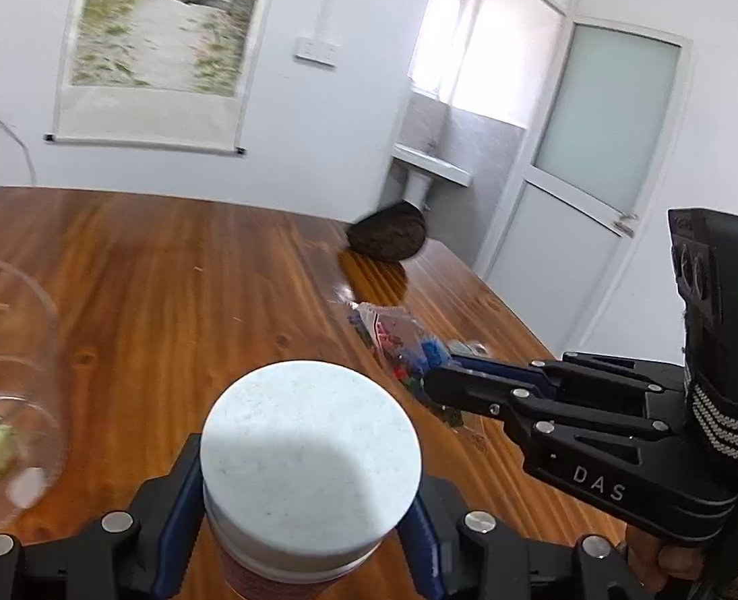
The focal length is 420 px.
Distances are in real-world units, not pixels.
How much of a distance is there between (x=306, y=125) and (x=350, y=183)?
0.323 m

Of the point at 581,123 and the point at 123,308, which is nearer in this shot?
the point at 123,308

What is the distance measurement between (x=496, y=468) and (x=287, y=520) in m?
0.343

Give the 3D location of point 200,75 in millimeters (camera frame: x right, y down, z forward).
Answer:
(-577, -845, 1273)

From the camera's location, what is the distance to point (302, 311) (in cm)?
49.1

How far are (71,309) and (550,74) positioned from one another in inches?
91.63

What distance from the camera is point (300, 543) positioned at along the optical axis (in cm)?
7.0

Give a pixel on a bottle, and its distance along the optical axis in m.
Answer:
(311, 461), 0.083 m

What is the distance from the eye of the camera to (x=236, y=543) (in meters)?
0.076

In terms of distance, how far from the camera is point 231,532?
0.074 meters

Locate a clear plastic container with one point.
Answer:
(36, 333)

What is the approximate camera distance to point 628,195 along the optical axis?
1517 mm

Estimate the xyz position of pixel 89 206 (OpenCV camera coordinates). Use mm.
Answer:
(-451, -166, 560)

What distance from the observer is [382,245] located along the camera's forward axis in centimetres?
68.6

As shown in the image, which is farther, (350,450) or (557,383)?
(557,383)

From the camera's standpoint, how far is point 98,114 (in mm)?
1175

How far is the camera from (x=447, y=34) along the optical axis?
244.2 cm

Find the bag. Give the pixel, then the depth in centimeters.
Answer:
[397, 343], 19.9 centimeters

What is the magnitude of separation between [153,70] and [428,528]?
63.60 inches

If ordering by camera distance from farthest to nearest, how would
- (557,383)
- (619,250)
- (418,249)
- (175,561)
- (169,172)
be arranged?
1. (619,250)
2. (169,172)
3. (418,249)
4. (557,383)
5. (175,561)
